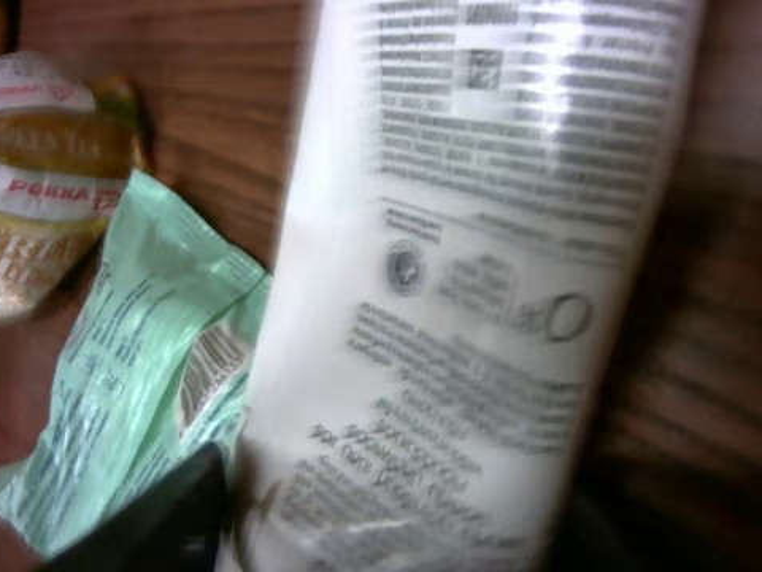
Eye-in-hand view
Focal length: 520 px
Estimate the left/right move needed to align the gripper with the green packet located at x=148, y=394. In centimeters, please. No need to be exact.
6 cm left, roughly.

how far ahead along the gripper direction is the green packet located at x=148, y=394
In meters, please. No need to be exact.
Estimated 0.04 m.

